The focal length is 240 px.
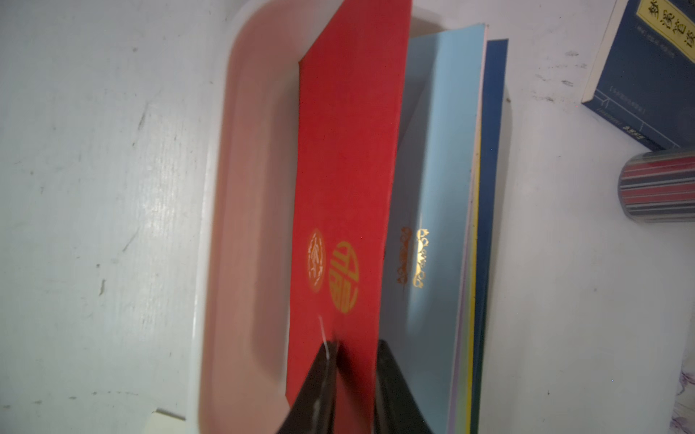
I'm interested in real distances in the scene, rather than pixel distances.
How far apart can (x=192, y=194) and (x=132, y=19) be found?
10.8cm

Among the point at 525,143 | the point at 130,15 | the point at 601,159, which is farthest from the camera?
the point at 601,159

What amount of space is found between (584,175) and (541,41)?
12.6cm

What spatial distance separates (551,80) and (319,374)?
0.968 ft

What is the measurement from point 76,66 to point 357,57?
183 mm

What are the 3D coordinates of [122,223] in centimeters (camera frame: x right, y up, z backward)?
(-14.9, -0.5, -16.0)

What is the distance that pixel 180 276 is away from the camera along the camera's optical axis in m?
0.169

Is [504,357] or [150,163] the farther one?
[504,357]

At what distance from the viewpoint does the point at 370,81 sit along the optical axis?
8.4cm

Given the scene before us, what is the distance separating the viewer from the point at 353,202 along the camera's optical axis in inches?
3.55

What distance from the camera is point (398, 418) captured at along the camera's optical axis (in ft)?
0.201

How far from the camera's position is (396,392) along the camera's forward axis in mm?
69

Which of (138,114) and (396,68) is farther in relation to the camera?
(138,114)

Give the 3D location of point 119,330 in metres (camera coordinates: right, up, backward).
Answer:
(-0.155, -0.072, -0.163)

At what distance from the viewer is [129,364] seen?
0.166 metres

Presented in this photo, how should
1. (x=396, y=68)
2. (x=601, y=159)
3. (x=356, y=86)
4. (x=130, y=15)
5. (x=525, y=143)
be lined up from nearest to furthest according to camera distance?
(x=396, y=68)
(x=356, y=86)
(x=130, y=15)
(x=525, y=143)
(x=601, y=159)

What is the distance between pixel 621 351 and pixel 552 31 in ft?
1.057

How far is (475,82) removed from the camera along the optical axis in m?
0.118

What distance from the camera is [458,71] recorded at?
121 millimetres

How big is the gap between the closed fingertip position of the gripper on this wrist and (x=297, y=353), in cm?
7.2

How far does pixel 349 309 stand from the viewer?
0.089 meters

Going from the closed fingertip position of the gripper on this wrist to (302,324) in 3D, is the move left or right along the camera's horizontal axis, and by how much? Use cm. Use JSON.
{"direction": "left", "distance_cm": 2.8}

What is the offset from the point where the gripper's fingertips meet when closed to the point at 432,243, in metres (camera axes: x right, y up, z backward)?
(0.043, 0.037, -0.033)

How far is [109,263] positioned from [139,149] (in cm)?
7.2

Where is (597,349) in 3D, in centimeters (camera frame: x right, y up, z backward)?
(26.6, -13.4, -26.0)

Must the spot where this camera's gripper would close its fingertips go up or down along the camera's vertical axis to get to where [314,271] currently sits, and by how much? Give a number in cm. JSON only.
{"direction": "up", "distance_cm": 2.4}
